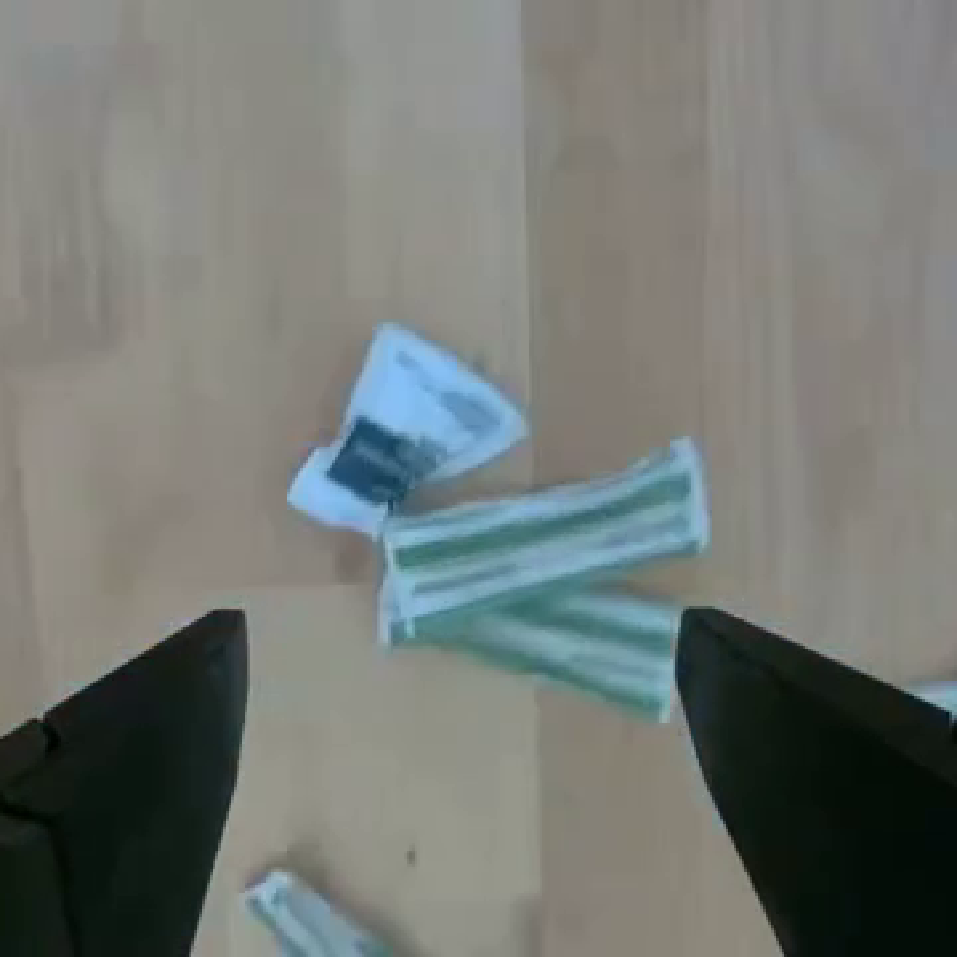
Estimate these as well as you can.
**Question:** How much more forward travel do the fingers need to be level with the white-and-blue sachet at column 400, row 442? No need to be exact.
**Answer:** 0.12 m

